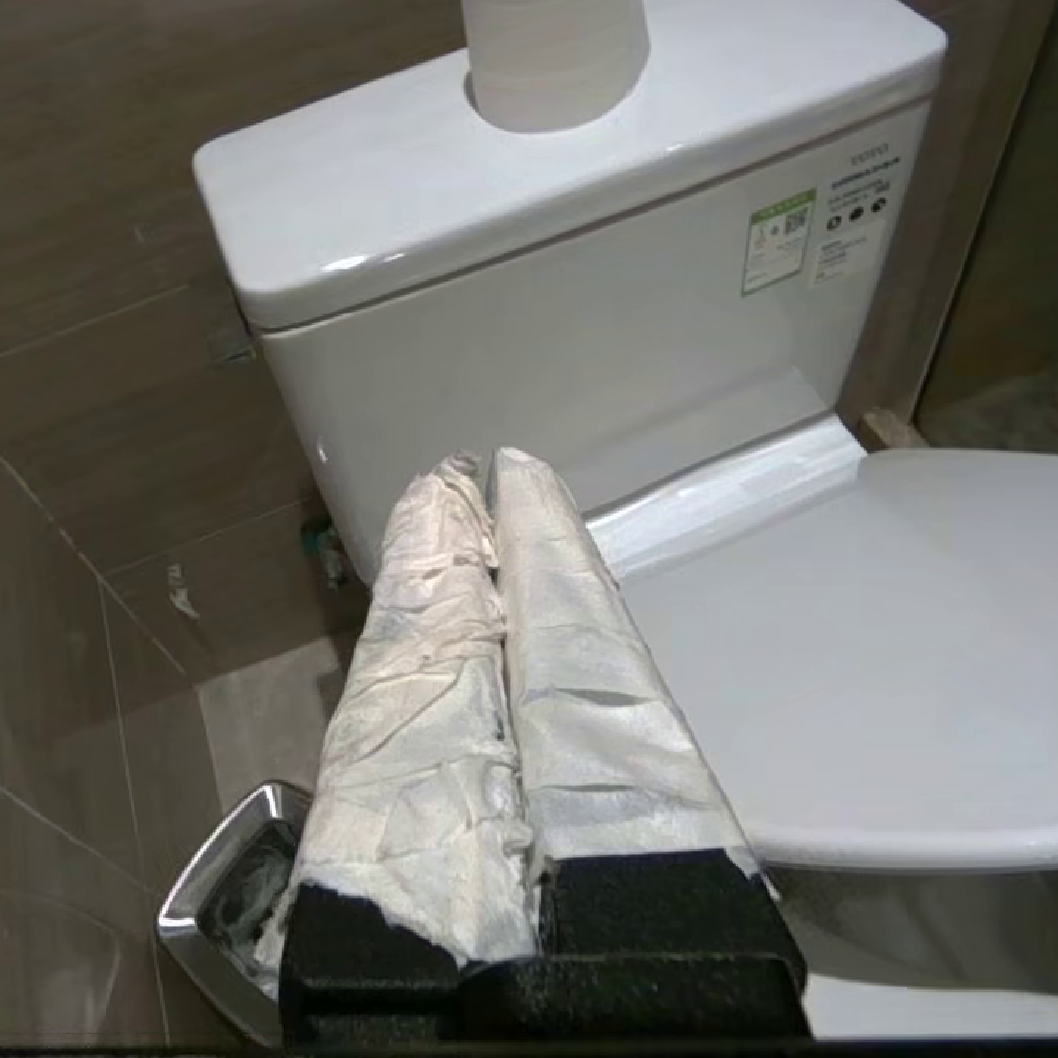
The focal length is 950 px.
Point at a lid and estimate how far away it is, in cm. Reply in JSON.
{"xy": [372, 193], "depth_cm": 53.0}
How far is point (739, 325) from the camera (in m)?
0.629
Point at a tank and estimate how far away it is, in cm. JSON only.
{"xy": [582, 291], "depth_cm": 55.9}
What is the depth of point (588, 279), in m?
0.554
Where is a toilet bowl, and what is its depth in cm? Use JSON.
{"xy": [537, 254], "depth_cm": 52.6}
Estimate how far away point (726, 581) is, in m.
0.637
